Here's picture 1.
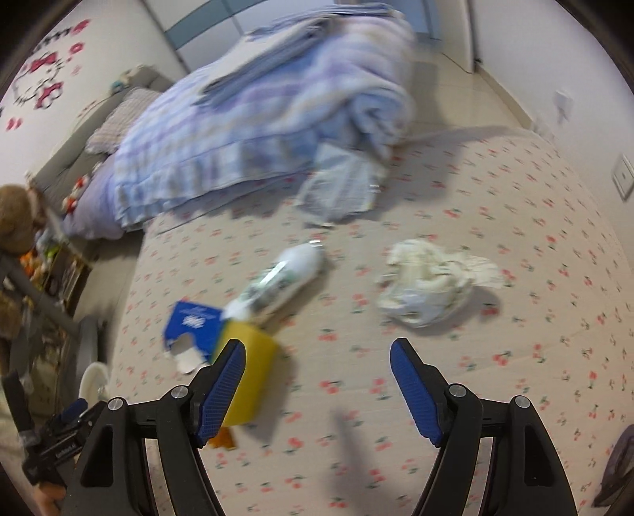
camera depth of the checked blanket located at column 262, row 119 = 24 centimetres
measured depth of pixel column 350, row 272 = 24 centimetres
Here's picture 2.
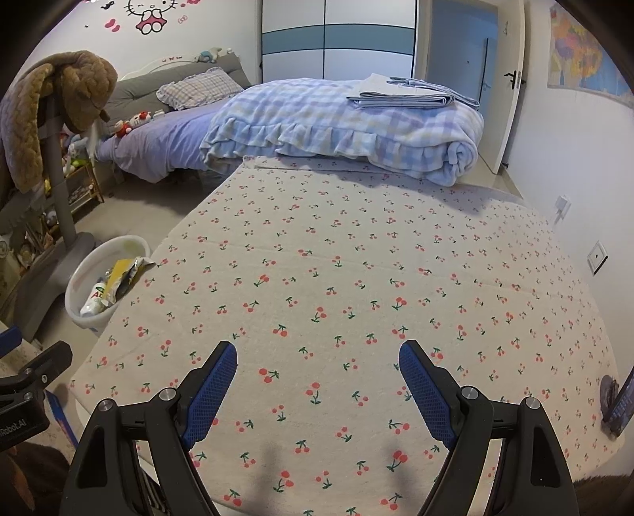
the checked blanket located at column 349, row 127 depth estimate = 41 centimetres
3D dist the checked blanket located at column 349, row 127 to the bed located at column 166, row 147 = 79 centimetres
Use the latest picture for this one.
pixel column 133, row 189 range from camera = 119 centimetres
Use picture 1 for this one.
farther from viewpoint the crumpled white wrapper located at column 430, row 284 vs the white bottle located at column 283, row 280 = the white bottle
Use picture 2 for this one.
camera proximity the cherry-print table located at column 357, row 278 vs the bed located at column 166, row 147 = the cherry-print table
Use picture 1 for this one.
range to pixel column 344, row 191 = 25 centimetres
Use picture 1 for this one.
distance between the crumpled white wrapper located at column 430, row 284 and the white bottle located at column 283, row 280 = 12 centimetres
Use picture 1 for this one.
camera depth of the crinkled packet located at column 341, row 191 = 25 centimetres
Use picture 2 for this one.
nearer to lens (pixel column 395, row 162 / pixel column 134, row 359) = pixel column 134, row 359
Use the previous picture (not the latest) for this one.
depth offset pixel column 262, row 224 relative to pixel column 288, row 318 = 7 centimetres
